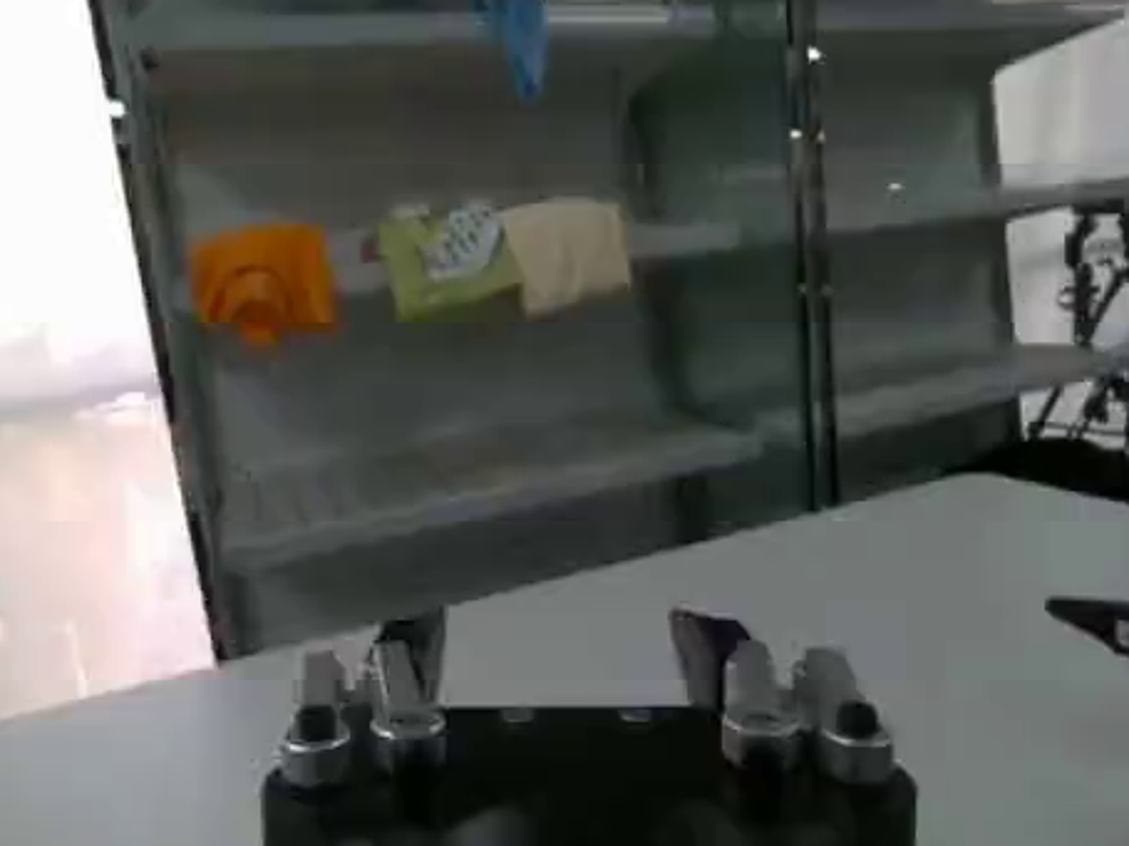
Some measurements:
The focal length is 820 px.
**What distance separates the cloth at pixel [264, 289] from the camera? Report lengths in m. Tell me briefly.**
Seen from the camera, the cloth at pixel [264, 289] lies at a depth of 1.102 m.

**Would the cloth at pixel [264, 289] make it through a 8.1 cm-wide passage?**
No

